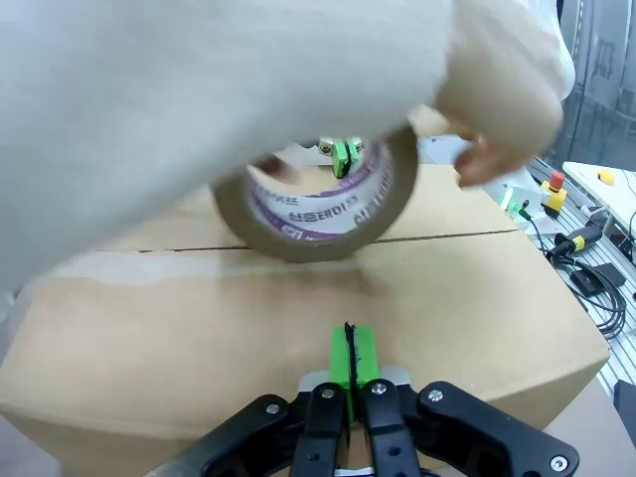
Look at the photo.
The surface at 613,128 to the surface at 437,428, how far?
345.2 centimetres
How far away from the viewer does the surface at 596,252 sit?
64.2 centimetres
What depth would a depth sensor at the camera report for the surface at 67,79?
6.5 centimetres
